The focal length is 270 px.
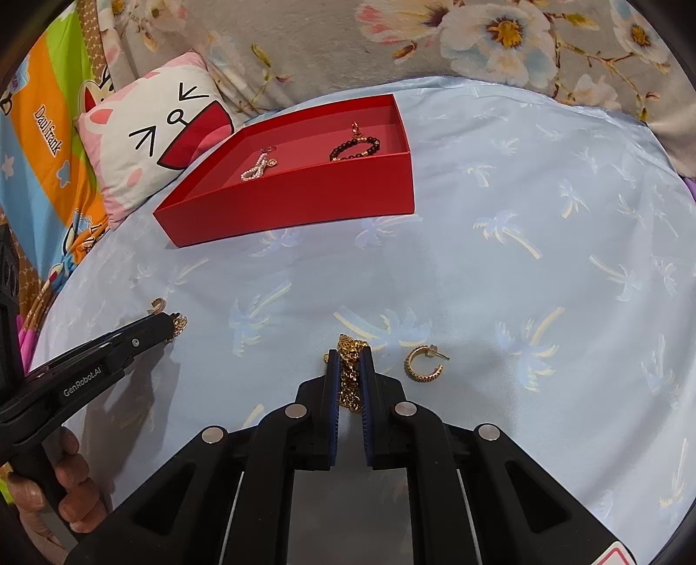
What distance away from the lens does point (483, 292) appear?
0.451ft

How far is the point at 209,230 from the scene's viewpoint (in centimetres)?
22.0

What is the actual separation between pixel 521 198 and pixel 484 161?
0.073 meters

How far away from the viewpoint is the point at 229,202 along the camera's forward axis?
0.194 metres

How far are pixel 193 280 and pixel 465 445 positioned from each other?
0.221 meters

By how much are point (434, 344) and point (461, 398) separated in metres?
0.031

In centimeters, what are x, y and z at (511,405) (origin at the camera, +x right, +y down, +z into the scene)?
(7.2, 5.0, 9.6)

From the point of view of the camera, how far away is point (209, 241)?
0.762 ft

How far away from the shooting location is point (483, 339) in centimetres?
12.1

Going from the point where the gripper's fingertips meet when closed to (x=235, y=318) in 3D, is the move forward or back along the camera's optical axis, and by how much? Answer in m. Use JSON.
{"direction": "forward", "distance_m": 0.034}

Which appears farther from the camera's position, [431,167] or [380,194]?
[431,167]

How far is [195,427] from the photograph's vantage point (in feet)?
0.393

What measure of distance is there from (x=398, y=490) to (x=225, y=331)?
13.3cm

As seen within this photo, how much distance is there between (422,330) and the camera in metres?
0.132

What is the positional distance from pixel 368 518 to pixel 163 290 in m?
0.233

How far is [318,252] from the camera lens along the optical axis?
0.187m

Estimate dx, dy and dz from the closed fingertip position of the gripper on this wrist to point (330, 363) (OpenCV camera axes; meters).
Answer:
(-0.009, -0.008, -0.023)

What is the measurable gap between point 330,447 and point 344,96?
551mm

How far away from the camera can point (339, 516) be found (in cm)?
8.3

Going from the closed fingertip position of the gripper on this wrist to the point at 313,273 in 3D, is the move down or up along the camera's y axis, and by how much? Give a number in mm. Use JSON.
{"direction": "up", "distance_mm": 49}

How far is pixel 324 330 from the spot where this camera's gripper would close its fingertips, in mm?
27

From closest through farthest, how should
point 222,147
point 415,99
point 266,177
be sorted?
point 266,177, point 222,147, point 415,99

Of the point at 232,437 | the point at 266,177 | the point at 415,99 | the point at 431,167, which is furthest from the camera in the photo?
the point at 415,99

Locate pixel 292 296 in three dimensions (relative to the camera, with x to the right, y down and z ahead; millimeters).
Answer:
(-36, 2, 165)

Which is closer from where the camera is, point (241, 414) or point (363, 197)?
point (241, 414)

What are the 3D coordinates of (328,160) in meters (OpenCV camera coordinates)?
(-0.025, -0.155, 0.287)

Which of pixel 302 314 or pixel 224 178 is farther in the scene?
pixel 224 178
